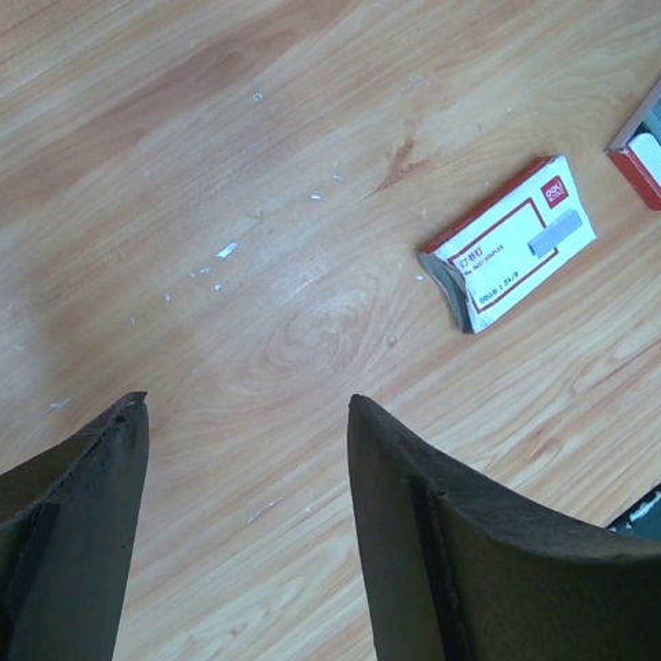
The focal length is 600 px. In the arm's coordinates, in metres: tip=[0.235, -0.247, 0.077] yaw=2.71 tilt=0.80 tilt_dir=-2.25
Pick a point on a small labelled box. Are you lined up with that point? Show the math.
Small labelled box: pixel (490, 260)
Where the gripper would land if it went straight down: (198, 360)
Error right in the picture ≈ 0.111 m
Error up in the picture ≈ 0.038 m
Picture right, in the arm's axes = (cos(yaw), sin(yaw)) = (cos(2.71), sin(2.71)) = (-0.908, 0.418)
Picture up, in the arm's axes = (-sin(yaw), cos(yaw)) = (-0.418, -0.908)
Move = error right × picture right + error up × picture up = 0.111 × (-0.908, 0.418) + 0.038 × (-0.418, -0.908) = (-0.117, 0.012) m
New position = tip + move = (0.235, -0.247) + (-0.117, 0.012) = (0.118, -0.235) m
Distance to move = √((-0.117)² + 0.012²) = 0.118 m
Lined up (within 0.02 m)? 0.118 ≥ 0.02, so no
